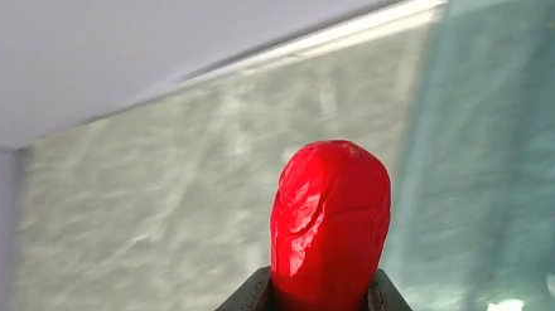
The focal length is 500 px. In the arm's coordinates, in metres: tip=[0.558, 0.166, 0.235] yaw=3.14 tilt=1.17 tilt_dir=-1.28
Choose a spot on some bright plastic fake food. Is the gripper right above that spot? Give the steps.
Bright plastic fake food: at (329, 220)
Spot straight below the gripper: (516, 304)
Gap right in the picture ≈ 0.025 m, ignoring height (the point only appears left of the landing spot because of the viewpoint)
Gap up in the picture ≈ 0.010 m
Picture right, in the arm's axes = (cos(yaw), sin(yaw)) = (cos(3.14), sin(3.14)) = (-1.000, 0.002)
Picture up, in the arm's axes = (-sin(yaw), cos(yaw)) = (-0.002, -1.000)
Move = gap right × picture right + gap up × picture up = 0.025 × (-1.000, 0.002) + 0.010 × (-0.002, -1.000) = (-0.025, -0.010) m
Target = tip + move = (0.558, 0.166) + (-0.025, -0.010) = (0.533, 0.156) m
Length of the move = √((-0.025)² + (-0.010)²) = 0.027 m
Lined up (within 0.02 m)? 0.027 ≥ 0.02, so no
